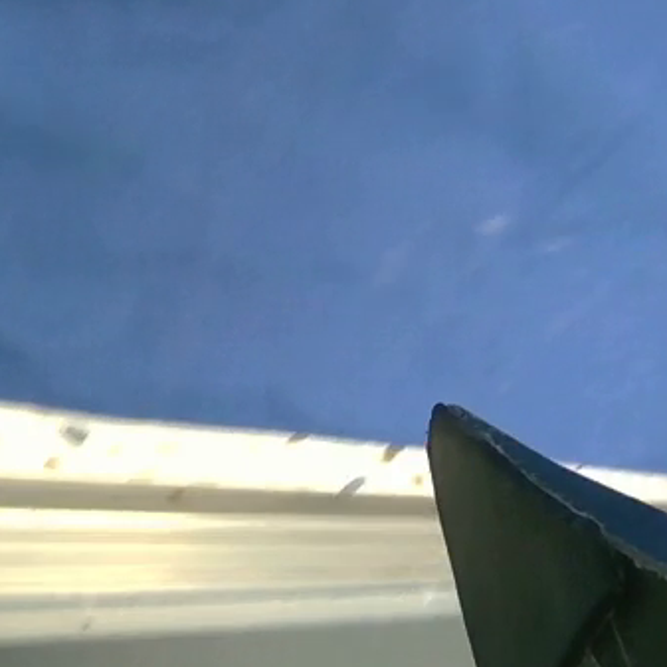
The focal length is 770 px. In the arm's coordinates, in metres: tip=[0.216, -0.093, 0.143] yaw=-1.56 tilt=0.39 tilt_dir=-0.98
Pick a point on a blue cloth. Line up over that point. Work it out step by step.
Blue cloth: pixel (309, 119)
Spot straight below the gripper: (81, 133)
Offset right in the picture ≈ 0.081 m
Offset up in the picture ≈ -0.007 m
Picture right, in the arm's axes = (cos(yaw), sin(yaw)) = (cos(-1.56), sin(-1.56)) = (0.011, -1.000)
Picture up, in the arm's axes = (-sin(yaw), cos(yaw)) = (1.000, 0.011)
Move = offset right × picture right + offset up × picture up = 0.081 × (0.011, -1.000) + (-0.007) × (1.000, 0.011) = (-0.006, -0.081) m
Goal = tip + move = (0.216, -0.093) + (-0.006, -0.081) = (0.210, -0.174) m
Length of the move = √((-0.006)² + (-0.081)²) = 0.081 m
Lined up to begin with (within 0.02 m)? 0.081 ≥ 0.02, so no
